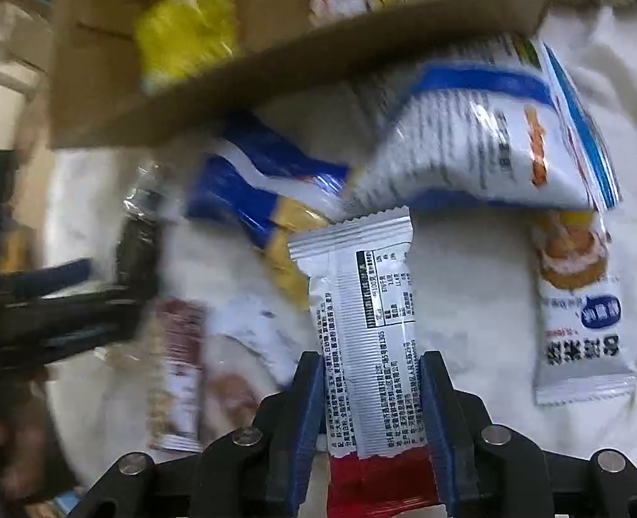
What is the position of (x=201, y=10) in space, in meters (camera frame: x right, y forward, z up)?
(-0.084, 0.211, 0.164)

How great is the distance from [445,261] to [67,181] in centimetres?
36.9

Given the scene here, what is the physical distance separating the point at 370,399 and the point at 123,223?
0.787 feet

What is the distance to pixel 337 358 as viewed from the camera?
0.122 meters

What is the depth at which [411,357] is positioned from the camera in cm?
11.4

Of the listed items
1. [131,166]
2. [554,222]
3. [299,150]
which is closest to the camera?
[554,222]

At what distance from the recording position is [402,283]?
12.0 centimetres

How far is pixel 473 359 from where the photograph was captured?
0.495ft

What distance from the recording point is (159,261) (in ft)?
0.801

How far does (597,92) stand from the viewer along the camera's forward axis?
0.139 metres

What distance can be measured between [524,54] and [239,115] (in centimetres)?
16.3

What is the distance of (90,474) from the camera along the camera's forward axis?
0.845 ft

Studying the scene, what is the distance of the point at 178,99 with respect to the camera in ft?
0.573

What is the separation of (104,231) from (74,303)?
0.471 feet

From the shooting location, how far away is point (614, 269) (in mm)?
118

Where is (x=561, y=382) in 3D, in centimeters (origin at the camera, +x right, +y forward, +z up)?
(9.6, 12.7, -5.0)

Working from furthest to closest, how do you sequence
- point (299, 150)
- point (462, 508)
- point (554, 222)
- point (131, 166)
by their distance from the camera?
point (131, 166)
point (299, 150)
point (554, 222)
point (462, 508)

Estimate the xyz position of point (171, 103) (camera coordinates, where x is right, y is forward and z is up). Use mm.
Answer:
(-78, 179, 79)

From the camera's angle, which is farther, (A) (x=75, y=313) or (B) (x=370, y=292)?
(A) (x=75, y=313)

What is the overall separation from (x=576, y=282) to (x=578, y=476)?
89mm

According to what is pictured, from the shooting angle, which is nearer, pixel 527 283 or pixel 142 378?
pixel 527 283

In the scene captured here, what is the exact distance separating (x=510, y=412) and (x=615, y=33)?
19.7cm

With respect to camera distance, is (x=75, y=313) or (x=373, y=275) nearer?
(x=373, y=275)
